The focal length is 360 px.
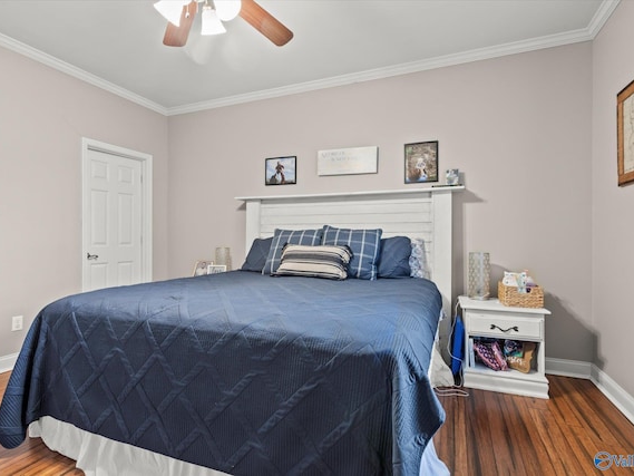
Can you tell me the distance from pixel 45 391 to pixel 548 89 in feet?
12.3

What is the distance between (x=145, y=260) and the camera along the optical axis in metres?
4.04

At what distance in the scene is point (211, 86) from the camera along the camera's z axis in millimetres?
3656

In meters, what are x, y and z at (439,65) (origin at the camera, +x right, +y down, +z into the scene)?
(1.04, -1.48, 3.16)

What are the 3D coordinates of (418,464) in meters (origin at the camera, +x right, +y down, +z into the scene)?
(0.30, 0.66, 1.08)

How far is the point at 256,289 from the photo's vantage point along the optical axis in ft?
6.87

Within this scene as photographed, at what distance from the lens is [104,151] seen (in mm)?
3570

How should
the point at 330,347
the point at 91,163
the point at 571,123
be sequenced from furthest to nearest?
the point at 91,163, the point at 571,123, the point at 330,347

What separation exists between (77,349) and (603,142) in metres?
3.39

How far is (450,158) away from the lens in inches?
123

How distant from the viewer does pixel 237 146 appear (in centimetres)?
396

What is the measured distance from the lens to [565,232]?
110 inches

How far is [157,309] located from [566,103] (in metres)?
3.15

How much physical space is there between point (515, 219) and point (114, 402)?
9.57 feet

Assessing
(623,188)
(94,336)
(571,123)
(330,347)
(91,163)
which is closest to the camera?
(330,347)

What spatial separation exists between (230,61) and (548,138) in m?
2.66

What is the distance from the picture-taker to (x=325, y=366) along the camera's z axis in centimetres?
115

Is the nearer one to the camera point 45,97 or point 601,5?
point 601,5

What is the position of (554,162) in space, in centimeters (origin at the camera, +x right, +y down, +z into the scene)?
(180, -58, 284)

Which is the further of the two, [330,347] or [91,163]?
[91,163]

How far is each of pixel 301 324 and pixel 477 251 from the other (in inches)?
86.0

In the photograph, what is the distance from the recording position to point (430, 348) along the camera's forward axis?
61.3 inches

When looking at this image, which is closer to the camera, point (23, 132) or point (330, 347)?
point (330, 347)
